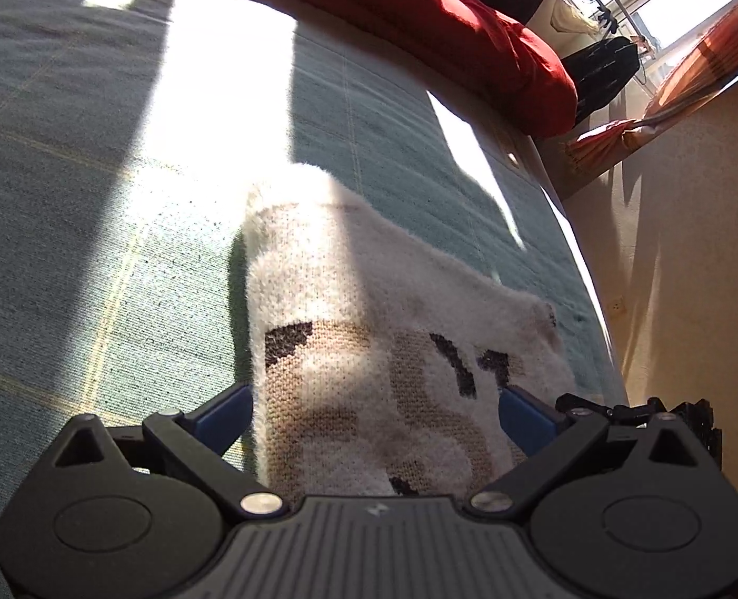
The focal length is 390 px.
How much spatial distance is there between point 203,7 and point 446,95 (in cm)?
46.1

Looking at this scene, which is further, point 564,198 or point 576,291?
point 564,198

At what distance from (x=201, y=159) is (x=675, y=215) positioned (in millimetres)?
1841

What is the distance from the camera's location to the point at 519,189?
654 millimetres

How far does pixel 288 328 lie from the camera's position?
18.8 cm

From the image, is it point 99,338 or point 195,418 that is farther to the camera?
point 99,338

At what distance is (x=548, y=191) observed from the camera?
2.620 feet

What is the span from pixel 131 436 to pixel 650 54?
2566 millimetres

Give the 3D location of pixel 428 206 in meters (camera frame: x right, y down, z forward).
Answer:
(0.063, -0.099, 0.408)

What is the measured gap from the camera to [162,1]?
32.3cm

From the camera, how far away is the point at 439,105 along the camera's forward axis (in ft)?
1.955

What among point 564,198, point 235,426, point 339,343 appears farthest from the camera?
point 564,198

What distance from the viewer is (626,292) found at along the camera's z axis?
4.839 ft

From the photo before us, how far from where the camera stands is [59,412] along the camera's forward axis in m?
0.138

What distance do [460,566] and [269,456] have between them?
0.136m

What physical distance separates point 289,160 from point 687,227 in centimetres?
174.1

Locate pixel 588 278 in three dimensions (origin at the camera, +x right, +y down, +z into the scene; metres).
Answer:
(0.440, -0.041, 0.700)

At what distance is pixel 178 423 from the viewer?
0.092m

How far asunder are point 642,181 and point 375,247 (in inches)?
73.86

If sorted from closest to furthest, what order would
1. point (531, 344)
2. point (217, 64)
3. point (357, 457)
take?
point (357, 457), point (531, 344), point (217, 64)

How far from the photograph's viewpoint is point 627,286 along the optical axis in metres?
1.476

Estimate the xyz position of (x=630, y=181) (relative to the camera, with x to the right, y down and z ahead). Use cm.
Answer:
(126.8, -57.2, 153.4)

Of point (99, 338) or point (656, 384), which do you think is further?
point (656, 384)
